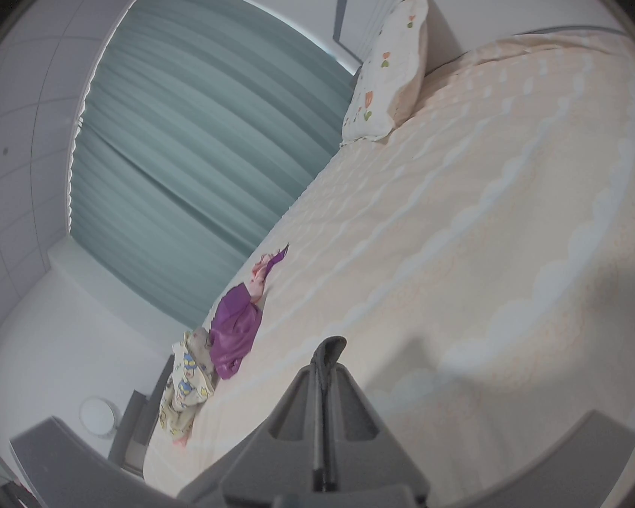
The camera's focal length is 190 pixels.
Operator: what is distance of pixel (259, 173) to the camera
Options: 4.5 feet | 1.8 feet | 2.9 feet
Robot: 4.5 feet
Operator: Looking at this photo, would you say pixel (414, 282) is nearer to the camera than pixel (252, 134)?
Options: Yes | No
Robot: Yes
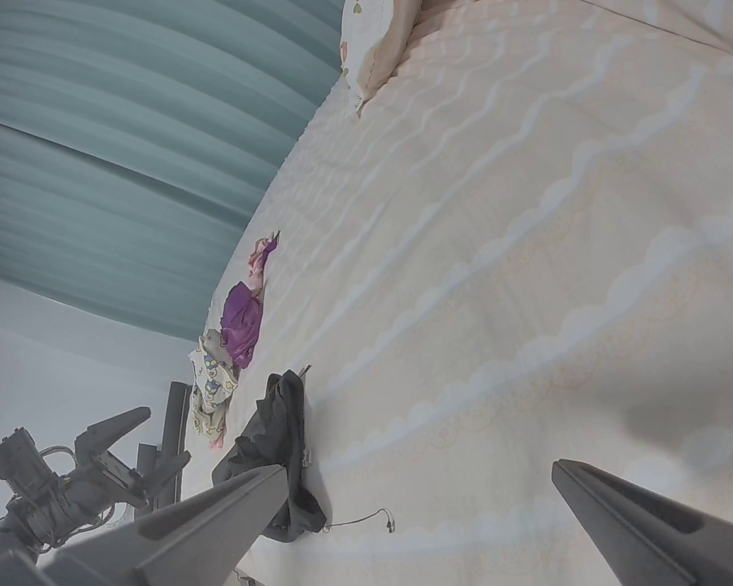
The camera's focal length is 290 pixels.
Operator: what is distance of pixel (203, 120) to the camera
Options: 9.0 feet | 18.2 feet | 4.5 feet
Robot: 4.5 feet
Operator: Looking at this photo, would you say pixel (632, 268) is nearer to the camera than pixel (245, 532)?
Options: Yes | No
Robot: No
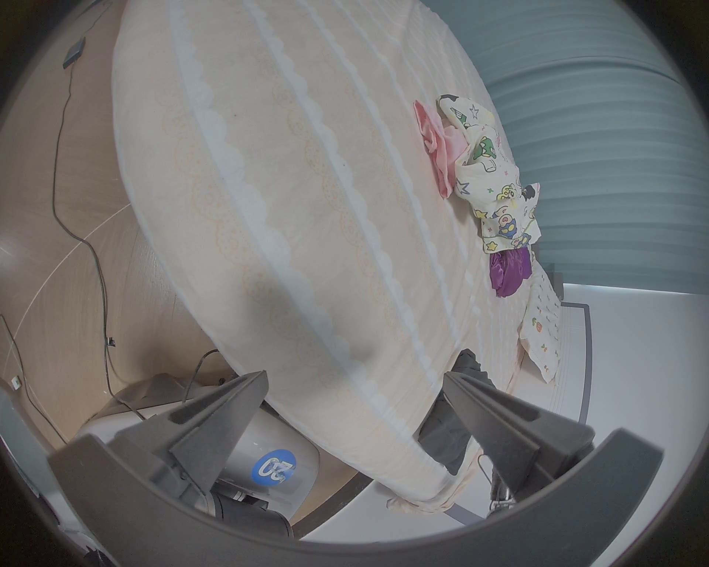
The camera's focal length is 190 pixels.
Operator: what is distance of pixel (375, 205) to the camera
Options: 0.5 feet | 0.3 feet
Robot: 0.5 feet
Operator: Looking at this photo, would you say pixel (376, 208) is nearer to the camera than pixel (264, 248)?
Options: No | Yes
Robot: No
